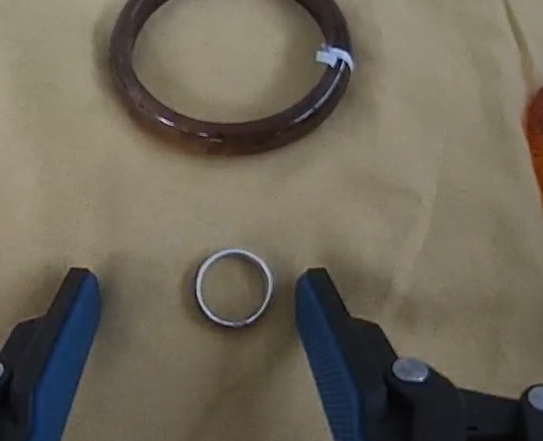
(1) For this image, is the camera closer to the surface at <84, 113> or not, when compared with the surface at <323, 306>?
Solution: no
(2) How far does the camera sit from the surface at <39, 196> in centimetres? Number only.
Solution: 11.3
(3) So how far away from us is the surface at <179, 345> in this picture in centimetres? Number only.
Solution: 11.1
